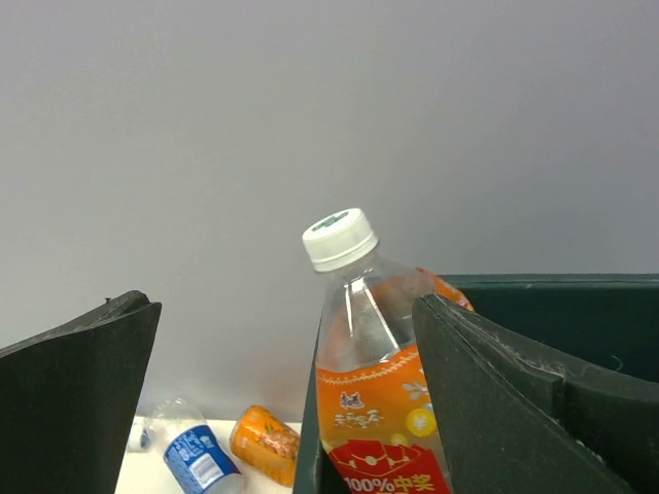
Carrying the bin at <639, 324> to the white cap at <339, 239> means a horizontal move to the left in the frame.
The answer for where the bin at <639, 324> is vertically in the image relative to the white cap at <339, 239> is down.
